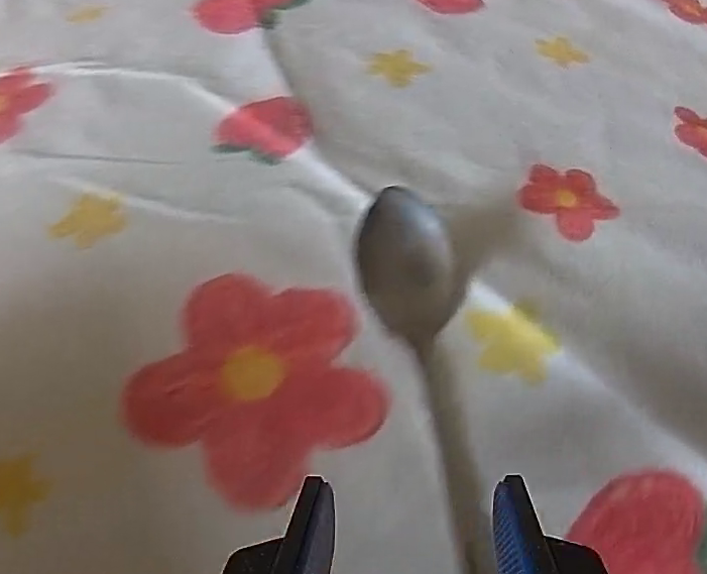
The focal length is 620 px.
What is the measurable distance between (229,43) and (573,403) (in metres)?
0.205

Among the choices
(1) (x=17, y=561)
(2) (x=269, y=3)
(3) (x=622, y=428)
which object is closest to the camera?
(1) (x=17, y=561)

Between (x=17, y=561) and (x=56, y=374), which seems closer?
(x=17, y=561)

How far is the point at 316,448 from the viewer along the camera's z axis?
0.504 ft

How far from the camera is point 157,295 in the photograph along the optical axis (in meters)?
0.179

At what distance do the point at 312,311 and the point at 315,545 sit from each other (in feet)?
0.286

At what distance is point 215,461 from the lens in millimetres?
151

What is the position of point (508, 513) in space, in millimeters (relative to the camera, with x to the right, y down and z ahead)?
(27, 41, 103)

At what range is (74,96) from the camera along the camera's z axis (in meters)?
0.236

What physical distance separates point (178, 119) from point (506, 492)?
0.599 feet

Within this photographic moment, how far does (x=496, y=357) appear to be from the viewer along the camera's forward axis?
170mm

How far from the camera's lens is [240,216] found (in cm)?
19.7

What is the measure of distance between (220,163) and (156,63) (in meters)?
0.076

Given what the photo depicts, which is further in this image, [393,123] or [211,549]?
[393,123]

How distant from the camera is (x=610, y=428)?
158 mm

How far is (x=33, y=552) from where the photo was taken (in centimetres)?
13.4

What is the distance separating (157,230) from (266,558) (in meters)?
0.128

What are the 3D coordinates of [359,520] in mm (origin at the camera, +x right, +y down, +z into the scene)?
(1, 56, 143)

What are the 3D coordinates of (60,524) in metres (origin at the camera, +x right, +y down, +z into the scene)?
(-0.077, 0.059, 0.139)

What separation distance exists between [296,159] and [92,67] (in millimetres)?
117

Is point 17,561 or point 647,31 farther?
point 647,31

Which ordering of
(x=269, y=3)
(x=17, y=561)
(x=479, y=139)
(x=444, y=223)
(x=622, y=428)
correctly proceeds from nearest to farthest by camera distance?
(x=17, y=561) < (x=622, y=428) < (x=444, y=223) < (x=479, y=139) < (x=269, y=3)

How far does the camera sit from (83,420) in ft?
0.510
